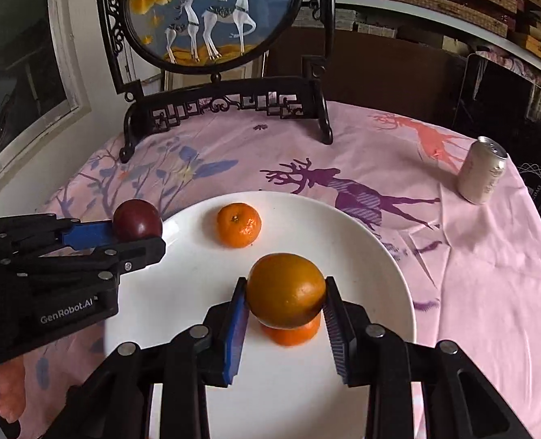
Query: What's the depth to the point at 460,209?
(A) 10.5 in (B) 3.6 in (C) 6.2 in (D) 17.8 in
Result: (A) 10.5 in
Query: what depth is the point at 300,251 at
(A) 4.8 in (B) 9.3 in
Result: (B) 9.3 in
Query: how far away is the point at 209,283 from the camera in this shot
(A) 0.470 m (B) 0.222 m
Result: (B) 0.222 m
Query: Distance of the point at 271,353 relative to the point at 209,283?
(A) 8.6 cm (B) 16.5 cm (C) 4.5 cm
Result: (A) 8.6 cm
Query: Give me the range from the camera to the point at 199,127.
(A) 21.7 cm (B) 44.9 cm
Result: (B) 44.9 cm
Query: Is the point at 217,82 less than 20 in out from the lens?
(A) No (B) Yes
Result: (B) Yes
